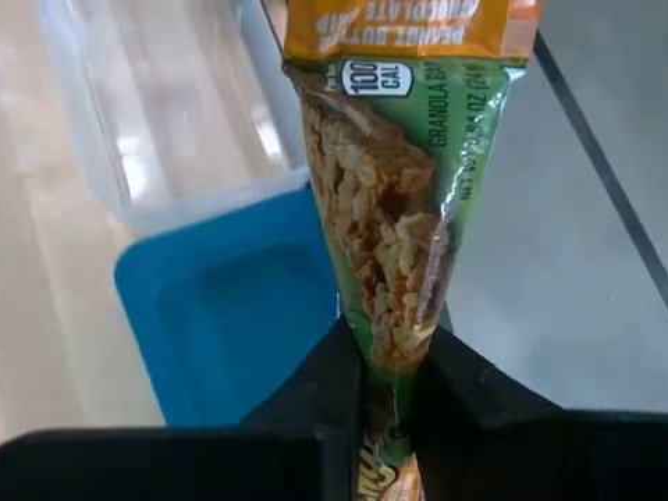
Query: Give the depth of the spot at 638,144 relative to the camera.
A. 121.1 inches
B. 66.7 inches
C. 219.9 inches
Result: B
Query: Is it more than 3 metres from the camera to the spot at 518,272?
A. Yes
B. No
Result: B
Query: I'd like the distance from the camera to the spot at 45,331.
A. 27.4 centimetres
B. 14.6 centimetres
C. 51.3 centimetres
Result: A
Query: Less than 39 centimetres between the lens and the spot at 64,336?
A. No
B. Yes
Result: B
